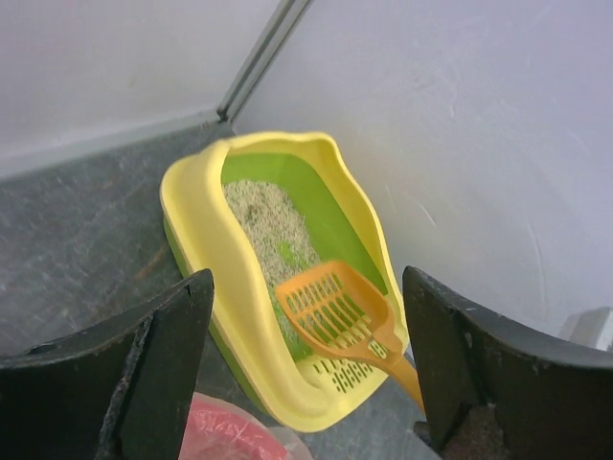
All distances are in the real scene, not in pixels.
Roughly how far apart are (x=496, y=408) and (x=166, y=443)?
0.083 metres

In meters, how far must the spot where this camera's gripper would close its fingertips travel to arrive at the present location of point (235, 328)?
0.265

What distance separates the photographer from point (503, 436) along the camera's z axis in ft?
0.240

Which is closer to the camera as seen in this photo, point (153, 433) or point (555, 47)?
point (153, 433)

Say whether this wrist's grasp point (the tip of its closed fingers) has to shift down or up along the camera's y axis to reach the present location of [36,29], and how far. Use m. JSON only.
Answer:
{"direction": "up", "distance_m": 0.200}

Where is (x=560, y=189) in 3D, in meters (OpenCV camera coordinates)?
(0.312, -0.052, 0.467)

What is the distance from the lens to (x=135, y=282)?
0.438m

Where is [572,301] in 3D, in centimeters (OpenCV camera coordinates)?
(35.9, 9.7, 51.4)

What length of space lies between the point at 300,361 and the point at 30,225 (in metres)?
0.330

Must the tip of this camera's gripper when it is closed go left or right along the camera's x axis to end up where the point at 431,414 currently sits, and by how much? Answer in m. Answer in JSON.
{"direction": "right", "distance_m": 0.039}

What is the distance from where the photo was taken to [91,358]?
0.067 metres

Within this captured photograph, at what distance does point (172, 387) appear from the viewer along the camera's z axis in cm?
10.5

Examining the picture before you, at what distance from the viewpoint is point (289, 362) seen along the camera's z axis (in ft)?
1.253

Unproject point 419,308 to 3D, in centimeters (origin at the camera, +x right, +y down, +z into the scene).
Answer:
(3.6, 2.6, 12.6)

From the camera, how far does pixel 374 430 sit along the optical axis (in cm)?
53.0

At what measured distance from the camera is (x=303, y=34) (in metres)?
0.571

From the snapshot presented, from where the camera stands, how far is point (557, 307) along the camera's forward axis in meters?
0.527

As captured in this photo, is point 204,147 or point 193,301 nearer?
point 193,301

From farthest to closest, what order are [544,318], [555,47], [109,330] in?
[544,318] > [555,47] > [109,330]

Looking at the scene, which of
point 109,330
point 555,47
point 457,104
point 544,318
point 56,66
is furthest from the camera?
point 544,318

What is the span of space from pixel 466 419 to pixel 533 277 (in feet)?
1.710

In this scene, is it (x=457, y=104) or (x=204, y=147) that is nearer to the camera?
(x=457, y=104)

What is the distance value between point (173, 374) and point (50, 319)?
350 mm

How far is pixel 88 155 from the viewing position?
481mm

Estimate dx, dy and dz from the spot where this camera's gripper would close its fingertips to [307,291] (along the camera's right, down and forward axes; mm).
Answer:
(-3, 46, 258)

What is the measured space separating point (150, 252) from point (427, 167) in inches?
15.67

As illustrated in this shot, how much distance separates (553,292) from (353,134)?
0.370 m
